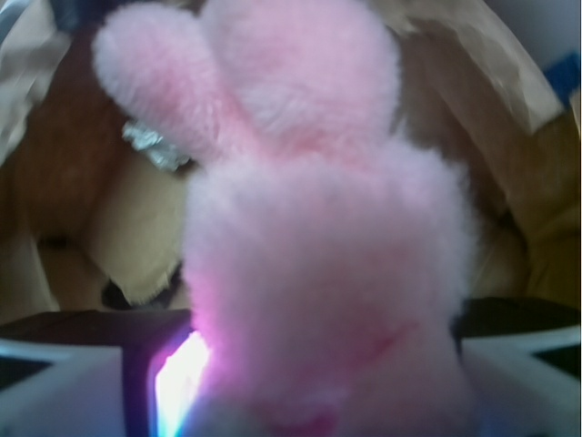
If you measured straight from pixel (62, 193) to pixel (65, 162) with a ruler, what would you get in cm? Write numbers in words.
Answer: Two centimetres.
does pixel (62, 193) exceed 40 centimetres in distance from the camera
Return a boolean.
Answer: False
what is distance of pixel (549, 194) to the camera
(in cm) Write numbers in words.
Answer: Ten centimetres.
Which is closer: pixel (150, 139), pixel (416, 27)?
Answer: Pixel (416, 27).
Let me check the distance from pixel (416, 27) to pixel (150, 139). (in cm) Write numbers in words.
Answer: Thirteen centimetres.
Guess how far pixel (432, 51) is from the lens. (in cm) Write numbers in words.
Answer: Eleven centimetres.
Distance of pixel (65, 162) from the lens in cm? Write numbers in words.
Answer: Eighteen centimetres.
